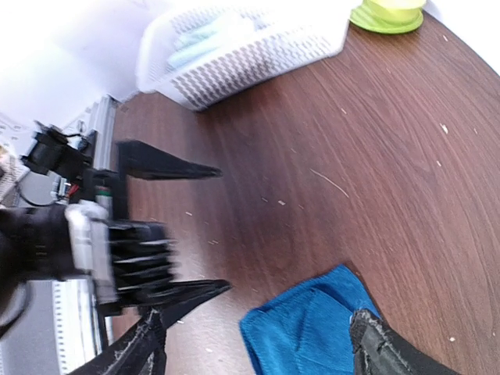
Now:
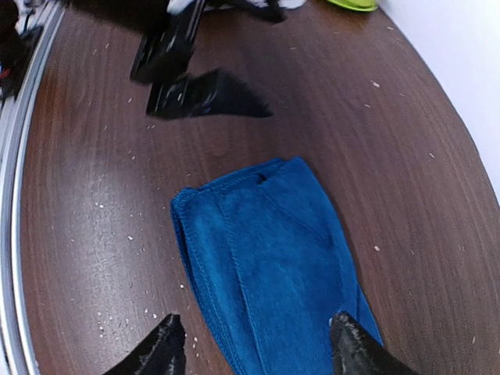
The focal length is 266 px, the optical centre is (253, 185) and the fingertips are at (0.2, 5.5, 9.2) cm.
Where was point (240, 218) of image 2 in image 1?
[304, 334]
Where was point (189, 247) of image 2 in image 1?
[260, 362]
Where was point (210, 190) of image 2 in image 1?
[274, 310]
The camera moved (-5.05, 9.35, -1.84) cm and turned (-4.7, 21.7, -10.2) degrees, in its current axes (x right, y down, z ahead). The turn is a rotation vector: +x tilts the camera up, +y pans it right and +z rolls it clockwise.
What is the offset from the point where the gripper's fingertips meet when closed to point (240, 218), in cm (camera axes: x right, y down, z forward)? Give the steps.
Match in image 1: (304, 334)
Lens distortion: too large to triangulate
Depth ≈ 25.7 cm
Right of the camera = (x - centre x) × depth / focal length = (240 - 253) × 25.7 / 266 = -1.3 cm
Down from the camera = (y - centre y) × depth / focal length = (218 - 185) × 25.7 / 266 = 3.2 cm
From the fingertips = (right, down, depth) - fingertips = (-1.3, 3.2, 25.7) - (0.2, 5.5, 9.2) = (-1.5, -2.3, 16.5) cm
Is that point where the fingertips would close? no
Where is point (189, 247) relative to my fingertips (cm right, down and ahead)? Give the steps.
Match in image 1: (260, 362)
Lens distortion: too large to triangulate
Depth ≈ 24.6 cm
Right of the camera ≈ -6.2 cm
Down from the camera ≈ 5.9 cm
From the fingertips = (right, down, depth) - fingertips = (-6.2, 5.9, 24.6) - (0.2, 5.5, 9.2) = (-6.4, 0.4, 15.4) cm
Is that point where the fingertips would close? no
